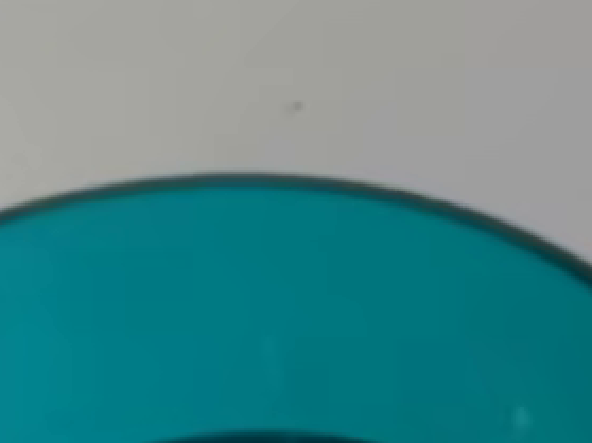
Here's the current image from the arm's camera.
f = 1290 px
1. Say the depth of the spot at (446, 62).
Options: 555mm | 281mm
281mm
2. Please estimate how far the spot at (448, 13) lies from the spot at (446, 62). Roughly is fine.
18mm.
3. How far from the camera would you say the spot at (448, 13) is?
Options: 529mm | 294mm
294mm
